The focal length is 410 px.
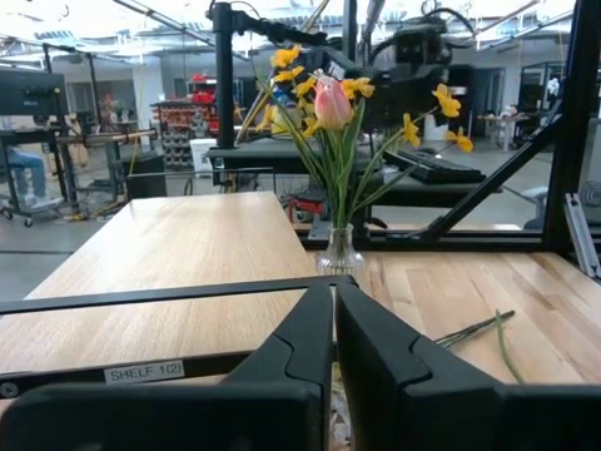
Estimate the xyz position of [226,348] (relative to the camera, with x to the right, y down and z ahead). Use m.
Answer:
(-0.038, 0.063, 0.204)

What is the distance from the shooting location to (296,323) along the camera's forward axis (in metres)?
0.079

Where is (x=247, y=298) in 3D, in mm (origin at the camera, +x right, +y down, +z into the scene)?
(-33, 45, 249)

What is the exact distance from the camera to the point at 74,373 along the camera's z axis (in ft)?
0.619

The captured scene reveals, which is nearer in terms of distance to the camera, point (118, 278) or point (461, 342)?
point (118, 278)

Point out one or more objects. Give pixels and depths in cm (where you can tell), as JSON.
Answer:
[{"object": "pink bud", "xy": [331, 100]}, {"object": "shelf", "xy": [169, 276], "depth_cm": 28.7}]

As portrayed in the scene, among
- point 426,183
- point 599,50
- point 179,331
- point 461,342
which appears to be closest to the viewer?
point 179,331

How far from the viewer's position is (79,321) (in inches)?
8.76

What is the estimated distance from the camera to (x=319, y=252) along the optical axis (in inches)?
28.83

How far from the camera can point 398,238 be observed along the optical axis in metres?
0.766

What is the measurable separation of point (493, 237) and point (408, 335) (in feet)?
2.602

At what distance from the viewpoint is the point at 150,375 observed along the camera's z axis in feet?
0.638

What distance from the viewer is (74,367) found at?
0.191 meters

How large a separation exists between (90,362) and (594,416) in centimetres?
21.0

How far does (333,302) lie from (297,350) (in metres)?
0.028

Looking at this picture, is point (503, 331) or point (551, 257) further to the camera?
point (551, 257)

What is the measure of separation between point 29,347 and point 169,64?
444.5cm

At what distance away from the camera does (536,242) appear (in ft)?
2.463
